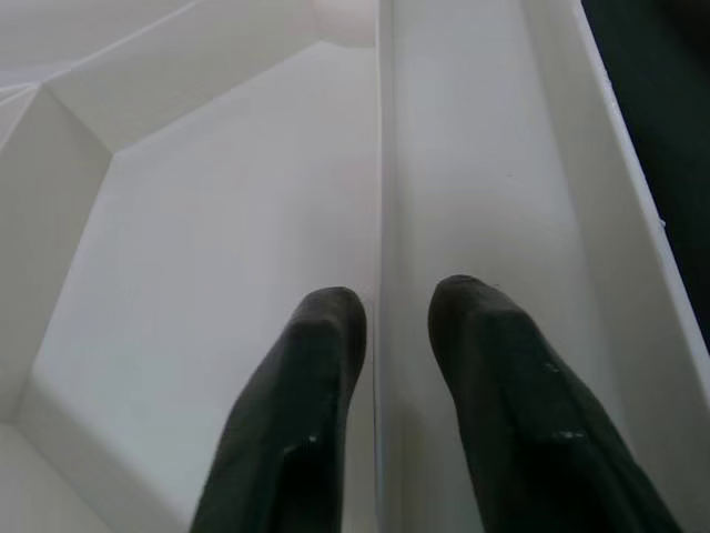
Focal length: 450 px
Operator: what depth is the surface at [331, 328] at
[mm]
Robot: 76 millimeters.
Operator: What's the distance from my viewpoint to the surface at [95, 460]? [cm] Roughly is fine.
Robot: 13 centimeters.
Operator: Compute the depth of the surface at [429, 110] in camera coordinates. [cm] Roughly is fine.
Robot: 16 centimeters.
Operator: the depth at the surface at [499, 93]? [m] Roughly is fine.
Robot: 0.16 meters.
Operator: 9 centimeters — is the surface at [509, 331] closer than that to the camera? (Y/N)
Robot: Y.
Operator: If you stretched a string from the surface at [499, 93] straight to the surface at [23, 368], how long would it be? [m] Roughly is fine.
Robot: 0.20 meters.
